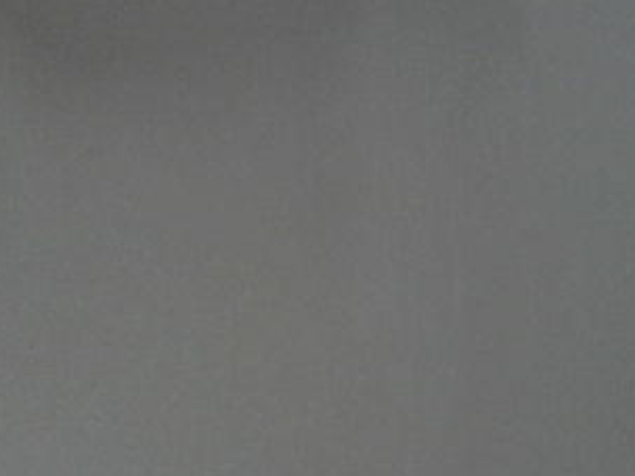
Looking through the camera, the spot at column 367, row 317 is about 36.1cm away.
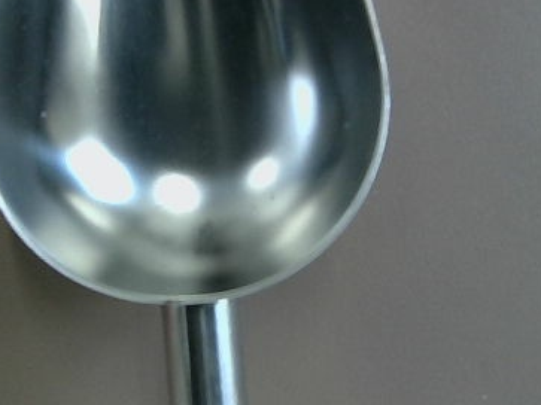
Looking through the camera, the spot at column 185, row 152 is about 19.4cm away.
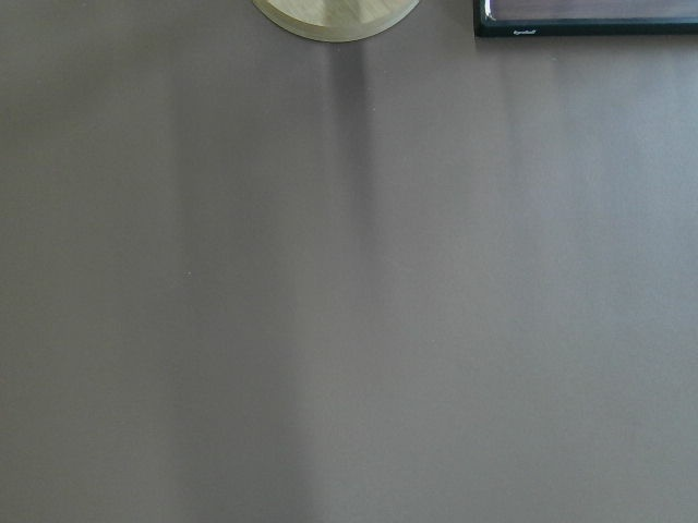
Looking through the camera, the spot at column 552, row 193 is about 36.1cm away.
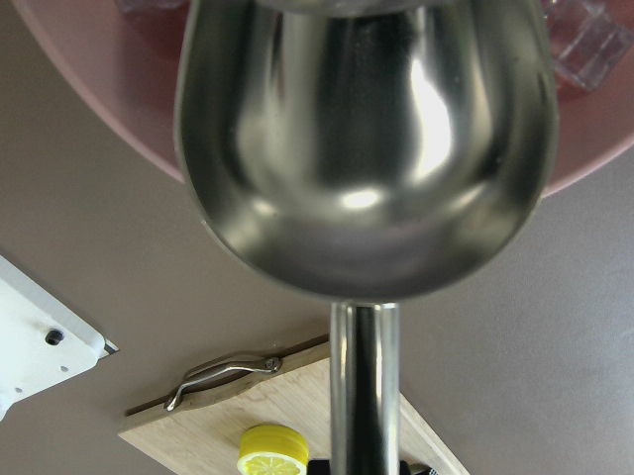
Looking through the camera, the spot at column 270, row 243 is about 11.3cm away.
